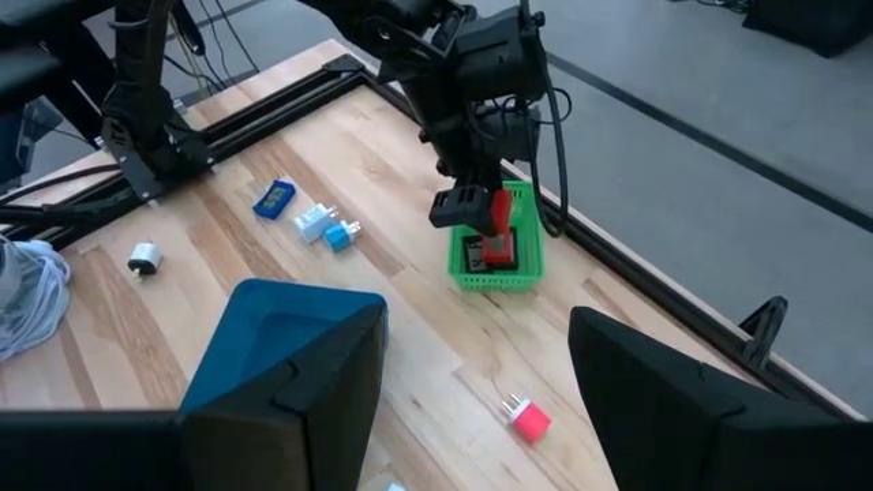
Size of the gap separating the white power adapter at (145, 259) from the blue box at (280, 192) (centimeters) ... 13.6 centimetres
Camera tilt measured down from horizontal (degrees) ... 56 degrees
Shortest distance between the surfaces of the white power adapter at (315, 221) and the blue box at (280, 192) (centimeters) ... 6.1 centimetres
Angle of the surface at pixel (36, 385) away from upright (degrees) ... 90 degrees
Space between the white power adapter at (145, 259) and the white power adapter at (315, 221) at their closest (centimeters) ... 19.4 centimetres
